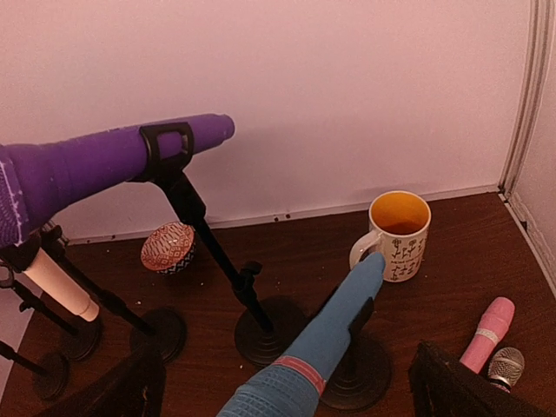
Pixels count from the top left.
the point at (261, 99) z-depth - 453 millimeters.
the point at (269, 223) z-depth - 590 millimeters.
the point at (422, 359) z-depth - 84 millimeters.
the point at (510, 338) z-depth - 309 millimeters.
